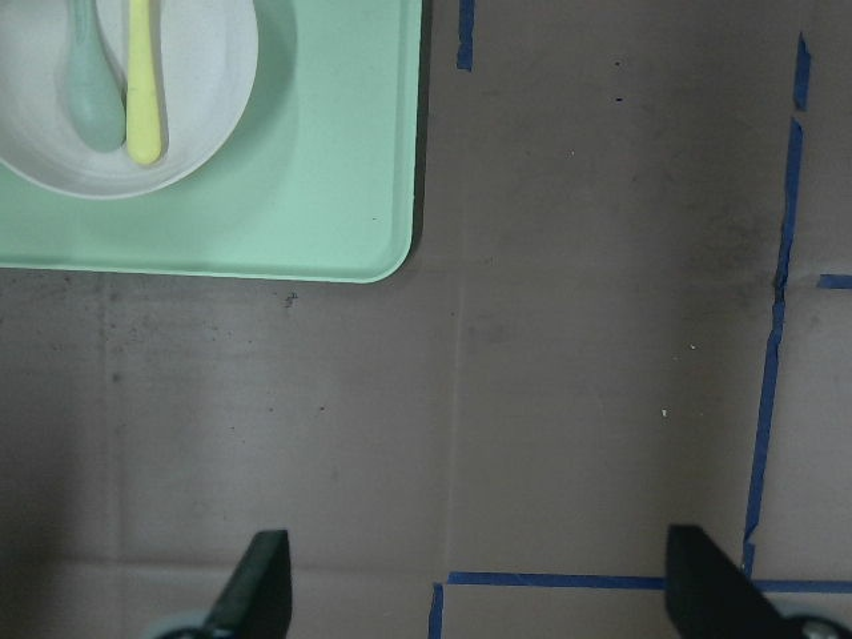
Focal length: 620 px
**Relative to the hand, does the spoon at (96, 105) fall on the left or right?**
Left for the spoon at (96, 105).

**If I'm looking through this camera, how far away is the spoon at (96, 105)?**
About 0.414 metres.

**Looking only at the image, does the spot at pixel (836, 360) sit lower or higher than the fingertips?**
The spot at pixel (836, 360) is higher in the image.

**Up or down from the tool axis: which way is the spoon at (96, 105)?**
It's up.

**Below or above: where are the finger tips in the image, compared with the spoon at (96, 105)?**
The finger tips appear below the spoon at (96, 105) in the image.

